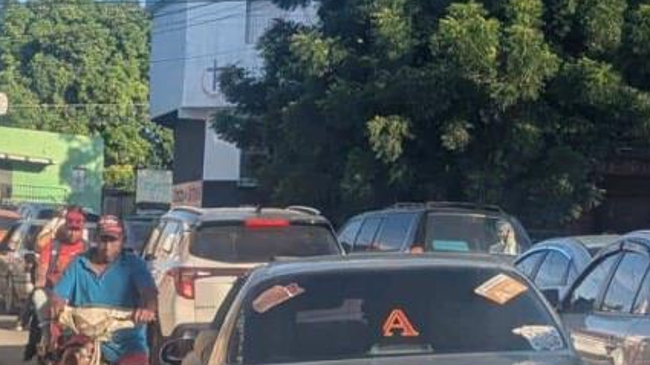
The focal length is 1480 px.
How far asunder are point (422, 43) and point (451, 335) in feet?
59.0

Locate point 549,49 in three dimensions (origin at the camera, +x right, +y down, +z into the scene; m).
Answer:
(3.33, -1.98, 21.83)

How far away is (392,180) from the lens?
2394 cm

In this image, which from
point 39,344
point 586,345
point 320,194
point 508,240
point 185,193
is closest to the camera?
point 586,345

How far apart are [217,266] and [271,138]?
15.8 metres

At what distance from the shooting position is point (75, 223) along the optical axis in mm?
13448

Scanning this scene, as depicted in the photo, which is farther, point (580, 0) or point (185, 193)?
point (185, 193)

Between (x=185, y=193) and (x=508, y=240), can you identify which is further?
(x=185, y=193)

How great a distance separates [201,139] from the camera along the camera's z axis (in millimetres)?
46392

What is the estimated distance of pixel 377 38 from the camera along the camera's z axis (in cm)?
2405

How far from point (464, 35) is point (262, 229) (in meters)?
8.95

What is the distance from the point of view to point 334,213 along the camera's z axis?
89.0 ft

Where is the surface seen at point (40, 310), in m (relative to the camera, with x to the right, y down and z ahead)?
(-2.51, 1.14, 13.36)

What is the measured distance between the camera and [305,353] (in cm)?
635

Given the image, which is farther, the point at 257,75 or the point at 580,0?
the point at 257,75

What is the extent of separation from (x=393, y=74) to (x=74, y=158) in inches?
1424

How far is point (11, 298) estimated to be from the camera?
2392 centimetres

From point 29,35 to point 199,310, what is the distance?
2162 inches

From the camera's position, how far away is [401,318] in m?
6.46

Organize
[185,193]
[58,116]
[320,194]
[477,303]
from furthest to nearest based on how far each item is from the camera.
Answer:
[58,116] > [185,193] > [320,194] > [477,303]

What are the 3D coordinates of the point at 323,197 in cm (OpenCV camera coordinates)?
(-2, 28, 2681)

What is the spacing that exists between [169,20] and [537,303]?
40.5 meters

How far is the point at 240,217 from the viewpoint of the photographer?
13363 millimetres
